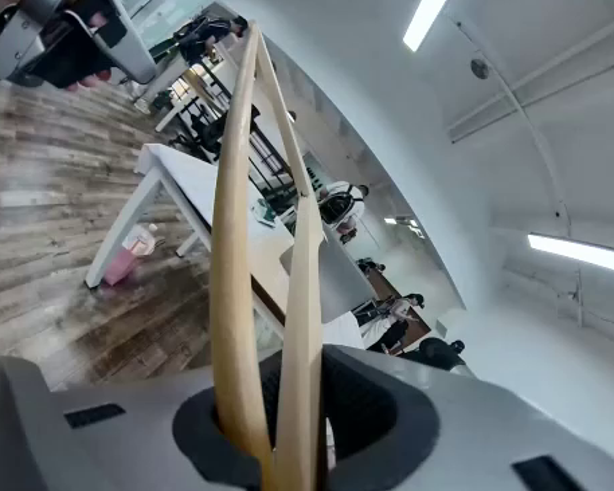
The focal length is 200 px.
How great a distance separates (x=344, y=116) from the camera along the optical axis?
2949mm

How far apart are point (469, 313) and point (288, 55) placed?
583.9cm

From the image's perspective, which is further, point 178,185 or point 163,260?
point 163,260

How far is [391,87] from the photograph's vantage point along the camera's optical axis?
2.750 m

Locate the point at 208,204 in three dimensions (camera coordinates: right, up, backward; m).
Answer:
(-0.318, 0.132, -0.613)

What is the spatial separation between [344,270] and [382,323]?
3.536 meters

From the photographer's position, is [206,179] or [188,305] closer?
[206,179]

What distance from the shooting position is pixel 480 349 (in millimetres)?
2435

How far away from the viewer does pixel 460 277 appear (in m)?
3.125

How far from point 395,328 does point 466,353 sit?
1.413 metres

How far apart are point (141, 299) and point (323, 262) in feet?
3.527

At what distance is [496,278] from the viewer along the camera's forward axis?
3.023 metres

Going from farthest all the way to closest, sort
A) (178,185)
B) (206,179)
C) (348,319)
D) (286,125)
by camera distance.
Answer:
1. (348,319)
2. (206,179)
3. (178,185)
4. (286,125)

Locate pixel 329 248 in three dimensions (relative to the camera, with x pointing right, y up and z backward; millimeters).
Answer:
(89, -13, -787)

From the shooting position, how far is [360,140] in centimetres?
304.7

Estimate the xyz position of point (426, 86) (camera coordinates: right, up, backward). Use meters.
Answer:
(2.011, 2.682, -2.590)

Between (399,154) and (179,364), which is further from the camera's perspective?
(399,154)

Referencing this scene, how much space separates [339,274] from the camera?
77.2 centimetres

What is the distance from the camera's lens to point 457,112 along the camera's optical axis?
2394 mm

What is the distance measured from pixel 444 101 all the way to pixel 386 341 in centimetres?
450.9

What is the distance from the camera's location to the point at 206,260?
1.748 meters

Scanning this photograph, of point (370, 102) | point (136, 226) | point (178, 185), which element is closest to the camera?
point (178, 185)

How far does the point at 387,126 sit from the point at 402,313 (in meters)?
3.271
